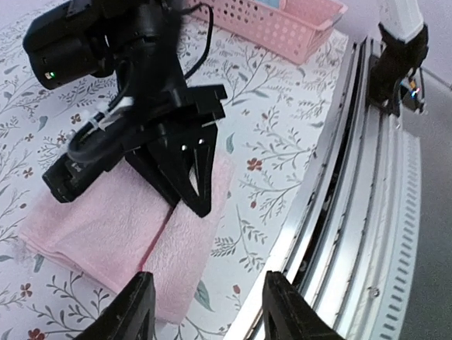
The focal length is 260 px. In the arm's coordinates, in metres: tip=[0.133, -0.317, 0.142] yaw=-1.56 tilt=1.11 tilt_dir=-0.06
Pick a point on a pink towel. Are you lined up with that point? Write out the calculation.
Pink towel: at (119, 231)
Spot straight below the gripper: (191, 304)
Error right in the picture: about -0.063 m
Error up in the picture: about 0.058 m
Picture right, in the arm's axes = (cos(yaw), sin(yaw)) = (cos(-1.56), sin(-1.56)) = (0.011, -1.000)
Picture up, in the arm's axes = (-sin(yaw), cos(yaw)) = (1.000, 0.011)
Move = error right * picture right + error up * picture up = -0.063 * (0.011, -1.000) + 0.058 * (1.000, 0.011) = (0.057, 0.064) m
Target = tip + move = (0.133, -0.317) + (0.057, 0.064) = (0.190, -0.253) m
Distance to move = sqrt(0.057^2 + 0.064^2) = 0.086 m
Lined up (within 0.02 m)? 0.086 >= 0.02, so no
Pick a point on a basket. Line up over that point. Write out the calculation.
Basket: at (293, 32)
Spot straight below the gripper: (191, 304)
Error right in the picture: about 0.148 m
Error up in the picture: about 0.368 m
Picture right, in the arm's axes = (cos(yaw), sin(yaw)) = (cos(-1.56), sin(-1.56)) = (0.011, -1.000)
Picture up, in the arm's axes = (-sin(yaw), cos(yaw)) = (1.000, 0.011)
Move = error right * picture right + error up * picture up = 0.148 * (0.011, -1.000) + 0.368 * (1.000, 0.011) = (0.370, -0.144) m
Target = tip + move = (0.133, -0.317) + (0.370, -0.144) = (0.503, -0.461) m
Distance to move = sqrt(0.370^2 + (-0.144)^2) = 0.397 m
Lined up to begin with (within 0.02 m)? 0.397 >= 0.02, so no
